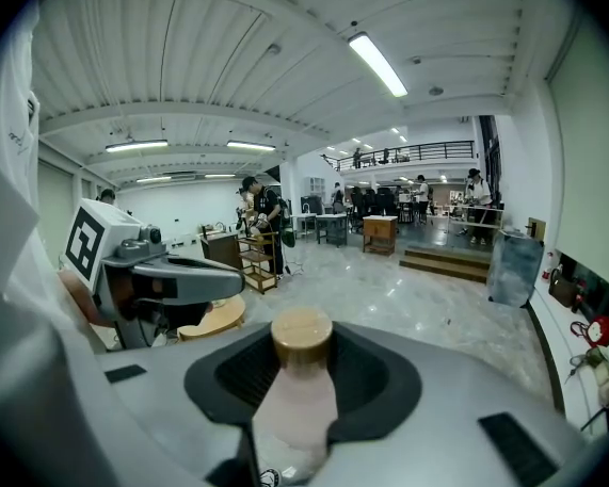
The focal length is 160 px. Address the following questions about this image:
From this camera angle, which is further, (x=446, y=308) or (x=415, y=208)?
(x=415, y=208)

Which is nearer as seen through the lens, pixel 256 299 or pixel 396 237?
pixel 256 299

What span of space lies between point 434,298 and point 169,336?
9.306ft

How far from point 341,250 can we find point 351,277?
1.290 m

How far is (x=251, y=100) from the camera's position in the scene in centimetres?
192.5

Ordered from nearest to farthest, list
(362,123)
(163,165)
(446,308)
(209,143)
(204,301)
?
(204,301), (446,308), (362,123), (209,143), (163,165)

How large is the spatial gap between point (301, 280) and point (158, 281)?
2273 millimetres

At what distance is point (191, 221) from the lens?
483.6cm

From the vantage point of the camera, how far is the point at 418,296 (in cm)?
161.3

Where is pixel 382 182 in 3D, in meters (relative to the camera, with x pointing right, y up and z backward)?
(2.484, 1.939, -4.661)

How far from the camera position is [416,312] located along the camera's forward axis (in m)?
1.370

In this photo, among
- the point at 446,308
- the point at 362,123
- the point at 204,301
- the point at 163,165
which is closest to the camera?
the point at 204,301

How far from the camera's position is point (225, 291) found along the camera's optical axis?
14.4 cm

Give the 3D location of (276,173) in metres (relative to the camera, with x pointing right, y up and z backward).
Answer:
(-0.953, 2.403, -5.204)

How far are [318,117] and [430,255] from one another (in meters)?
3.286

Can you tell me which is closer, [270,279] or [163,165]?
[270,279]

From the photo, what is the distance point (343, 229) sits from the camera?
3.949 meters

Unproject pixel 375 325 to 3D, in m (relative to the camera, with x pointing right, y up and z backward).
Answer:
(0.653, -0.757, -1.322)

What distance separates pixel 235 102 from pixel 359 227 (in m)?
3.761

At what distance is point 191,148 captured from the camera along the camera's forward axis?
10.112 feet

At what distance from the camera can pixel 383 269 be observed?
2434 mm

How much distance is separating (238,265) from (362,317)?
6.144 ft

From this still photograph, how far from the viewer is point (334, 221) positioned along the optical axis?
403.1 centimetres
